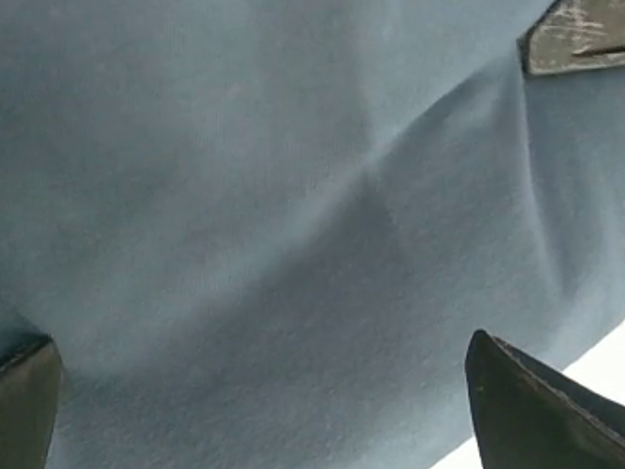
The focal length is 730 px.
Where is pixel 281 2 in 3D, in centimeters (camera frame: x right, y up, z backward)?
(-0.6, 4.4, -14.0)

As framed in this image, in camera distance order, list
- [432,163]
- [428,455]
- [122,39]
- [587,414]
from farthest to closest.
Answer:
[428,455], [432,163], [122,39], [587,414]

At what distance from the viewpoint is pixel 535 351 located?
0.227 meters

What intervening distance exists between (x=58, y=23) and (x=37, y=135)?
0.75 inches

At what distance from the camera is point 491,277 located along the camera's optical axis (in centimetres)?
20.6

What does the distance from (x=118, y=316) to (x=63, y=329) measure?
0.012m

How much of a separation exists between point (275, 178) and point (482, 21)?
6.5cm

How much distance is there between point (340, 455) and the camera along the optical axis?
0.185m

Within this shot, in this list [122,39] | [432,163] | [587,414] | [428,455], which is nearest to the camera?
[587,414]

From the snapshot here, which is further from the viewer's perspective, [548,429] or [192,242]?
[192,242]

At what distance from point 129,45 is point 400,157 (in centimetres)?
8.1

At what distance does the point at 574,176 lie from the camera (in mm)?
224

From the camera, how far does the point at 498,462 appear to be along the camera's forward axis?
0.130 metres

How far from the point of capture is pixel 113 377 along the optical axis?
15.4 centimetres

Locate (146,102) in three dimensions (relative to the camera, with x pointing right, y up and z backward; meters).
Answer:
(-0.030, 0.024, -0.131)

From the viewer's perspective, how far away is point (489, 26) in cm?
18.1

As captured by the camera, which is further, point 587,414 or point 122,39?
point 122,39

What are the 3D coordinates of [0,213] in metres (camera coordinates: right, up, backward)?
(-0.055, 0.004, -0.124)

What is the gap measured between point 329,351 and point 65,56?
97 mm

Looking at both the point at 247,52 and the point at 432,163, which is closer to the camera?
the point at 247,52

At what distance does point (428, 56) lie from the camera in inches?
6.72

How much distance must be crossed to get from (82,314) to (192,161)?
0.038 meters

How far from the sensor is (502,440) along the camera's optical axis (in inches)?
5.07
